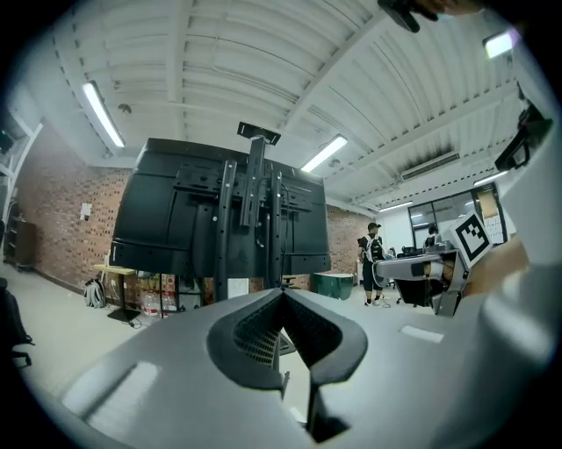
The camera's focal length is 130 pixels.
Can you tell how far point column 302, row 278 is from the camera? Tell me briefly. 2.73 m or so.
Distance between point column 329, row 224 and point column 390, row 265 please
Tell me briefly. Around 3.54 m, point to point.
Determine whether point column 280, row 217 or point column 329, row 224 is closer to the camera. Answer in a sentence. It's point column 280, row 217.
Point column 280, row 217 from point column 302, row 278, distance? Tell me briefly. Around 2.53 m.
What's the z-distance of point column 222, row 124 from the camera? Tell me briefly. Around 1.60 m.
